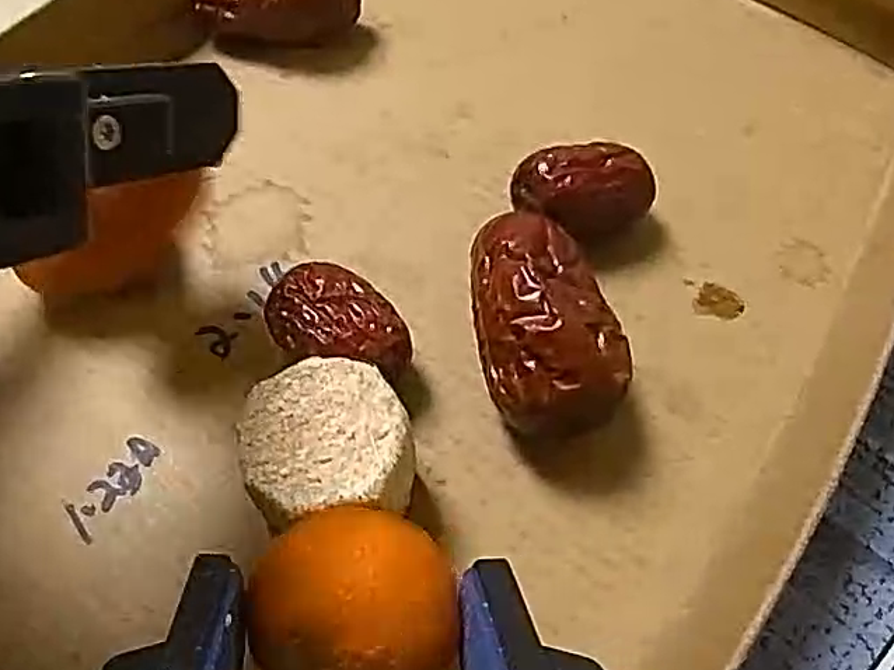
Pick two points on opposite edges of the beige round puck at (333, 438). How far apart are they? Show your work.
Physical size ≈ 2.9 cm
Edge pixels: (236, 453), (411, 427)
Size in pixels = √((411 - 236)² + (453 - 427)²) = 177 px
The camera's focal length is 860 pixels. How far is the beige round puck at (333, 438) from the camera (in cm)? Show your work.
Depth = focal length × physical size / size in pixels = 860 × 2.9 / 177 = 14.1 cm
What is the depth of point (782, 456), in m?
0.15
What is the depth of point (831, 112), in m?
0.21
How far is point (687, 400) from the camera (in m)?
0.16
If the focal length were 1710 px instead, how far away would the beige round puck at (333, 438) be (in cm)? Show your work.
Depth = focal length × physical size / size in pixels = 1710 × 2.9 / 177 = 28.0 cm
